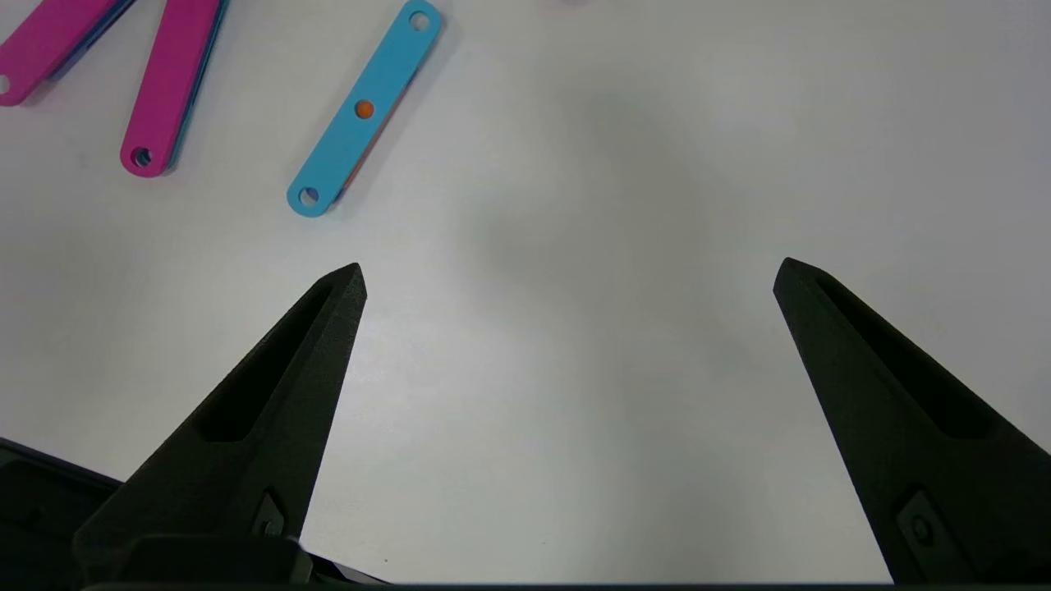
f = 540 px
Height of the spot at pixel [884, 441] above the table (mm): 208
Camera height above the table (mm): 284
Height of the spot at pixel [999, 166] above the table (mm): 0
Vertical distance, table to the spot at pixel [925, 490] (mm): 217
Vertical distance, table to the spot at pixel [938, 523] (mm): 219
